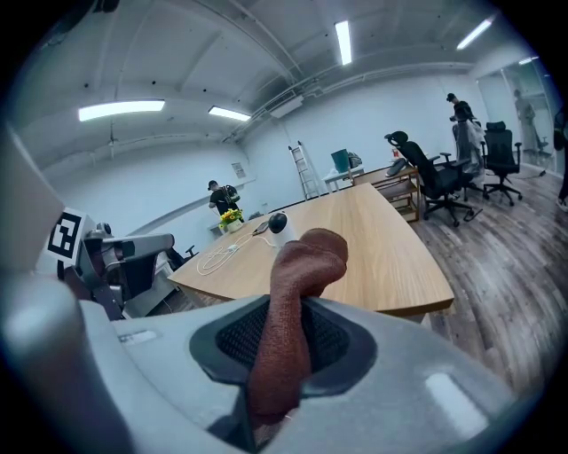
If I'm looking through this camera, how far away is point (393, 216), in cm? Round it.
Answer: 31 cm
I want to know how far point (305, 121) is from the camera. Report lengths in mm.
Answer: 3282 mm
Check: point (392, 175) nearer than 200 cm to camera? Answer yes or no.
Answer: yes
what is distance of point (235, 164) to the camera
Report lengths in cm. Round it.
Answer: 400 cm
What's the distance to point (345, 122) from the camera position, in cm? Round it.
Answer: 288 cm
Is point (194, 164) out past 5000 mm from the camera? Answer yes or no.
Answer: no
